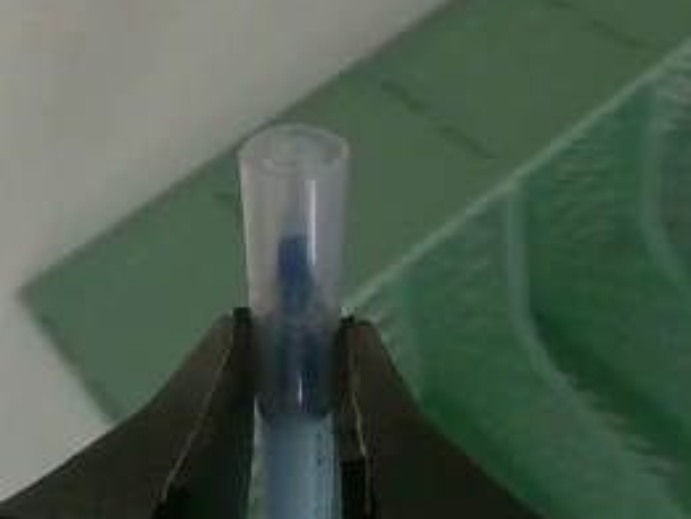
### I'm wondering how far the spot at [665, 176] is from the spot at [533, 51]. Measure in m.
I'd say 0.199 m.

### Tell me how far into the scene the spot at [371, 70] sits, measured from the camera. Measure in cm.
Roughly 41.8 cm from the viewpoint.

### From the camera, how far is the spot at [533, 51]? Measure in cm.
The camera is 40.9 cm from the spot at [533, 51].

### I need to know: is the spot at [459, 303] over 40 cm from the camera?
yes

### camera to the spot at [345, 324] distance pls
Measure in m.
It's 0.139 m away.

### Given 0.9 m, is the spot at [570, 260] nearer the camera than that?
yes

